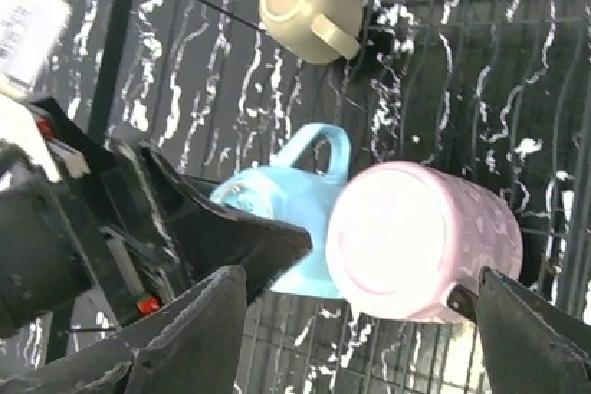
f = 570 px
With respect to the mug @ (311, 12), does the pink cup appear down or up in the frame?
down

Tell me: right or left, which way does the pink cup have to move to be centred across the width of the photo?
left

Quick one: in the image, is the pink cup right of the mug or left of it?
right

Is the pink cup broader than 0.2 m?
nope

